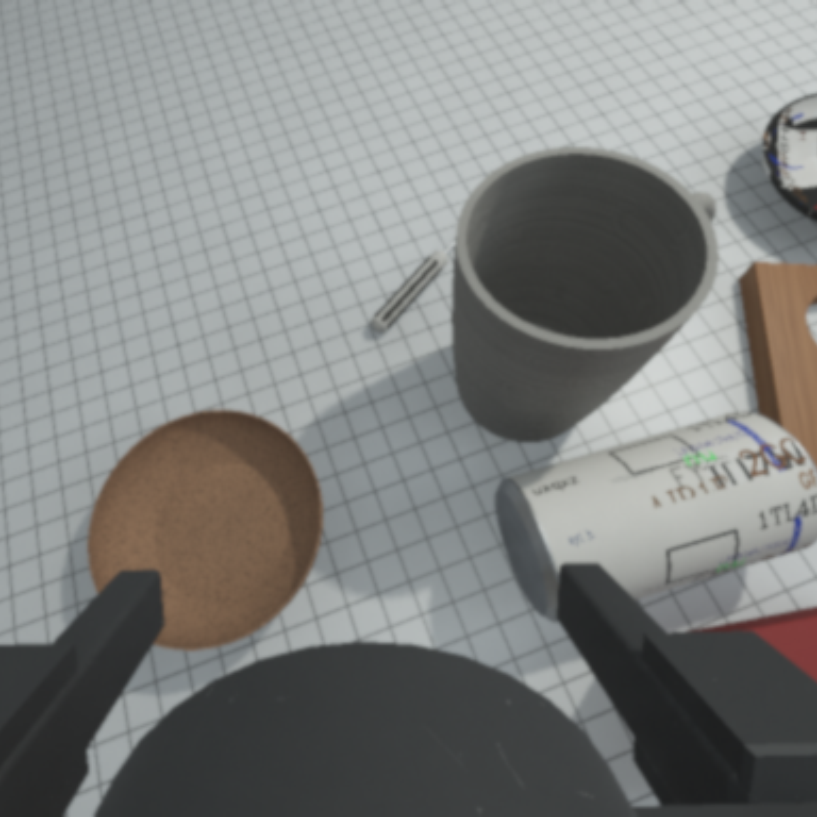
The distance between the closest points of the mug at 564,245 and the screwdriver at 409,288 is 0.04m.
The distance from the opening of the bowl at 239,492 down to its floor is 0.03m.
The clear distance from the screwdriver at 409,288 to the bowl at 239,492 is 0.09m.
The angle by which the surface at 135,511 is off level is 38°.
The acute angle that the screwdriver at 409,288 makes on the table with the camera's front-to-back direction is 39°.
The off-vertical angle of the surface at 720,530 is 59°.
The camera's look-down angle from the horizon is 67°.
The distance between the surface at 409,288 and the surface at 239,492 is 0.16m.
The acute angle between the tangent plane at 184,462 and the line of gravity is 57°.
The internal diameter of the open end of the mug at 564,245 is 0.09m.
